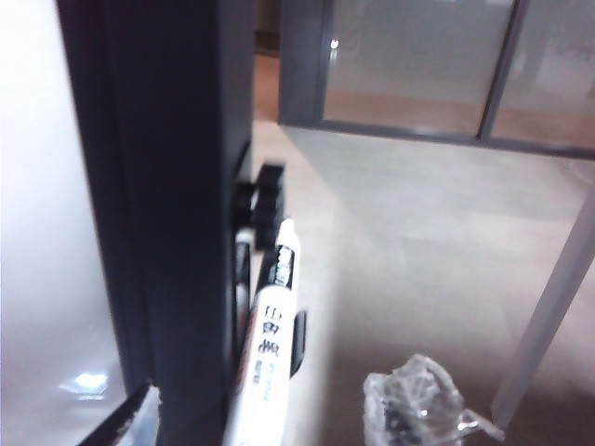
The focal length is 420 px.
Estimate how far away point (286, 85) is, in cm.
248.2
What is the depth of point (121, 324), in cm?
11.8
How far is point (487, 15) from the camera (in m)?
2.184
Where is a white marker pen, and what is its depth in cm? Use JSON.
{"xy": [258, 406], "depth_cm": 11.0}
